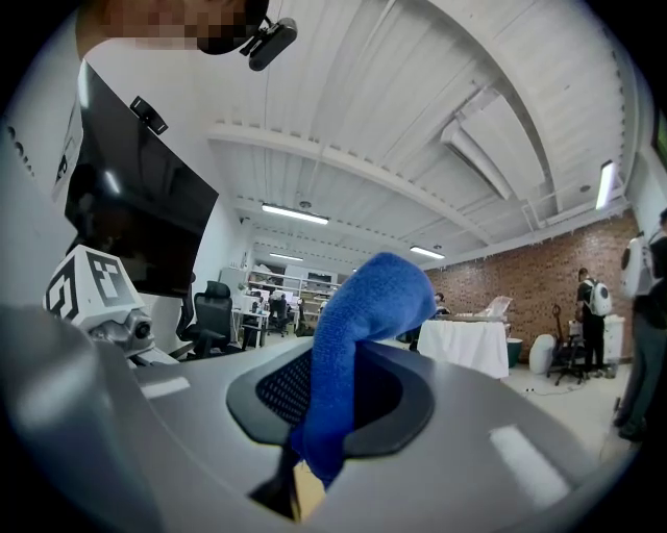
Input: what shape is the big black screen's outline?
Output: it's a rectangle, though the wide lens makes it look slanted.
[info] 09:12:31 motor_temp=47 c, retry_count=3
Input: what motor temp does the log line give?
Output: 47 c
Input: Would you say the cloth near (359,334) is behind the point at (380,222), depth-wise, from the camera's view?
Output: No.
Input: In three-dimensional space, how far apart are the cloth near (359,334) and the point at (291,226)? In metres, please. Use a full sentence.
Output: distance from the cloth near (359,334) to the point at (291,226) is roughly 3.98 meters
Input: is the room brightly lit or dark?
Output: brightly lit
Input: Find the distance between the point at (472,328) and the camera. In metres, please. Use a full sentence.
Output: The distance from the camera to the point at (472,328) is 0.51 meters.
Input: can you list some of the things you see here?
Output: there's a blue cloth, a big black screen, office chairs, a table with a white cover, a brick wall and a few people.
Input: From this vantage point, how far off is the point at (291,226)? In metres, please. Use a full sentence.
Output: The camera is separated from the point at (291,226) by 3.79 meters.
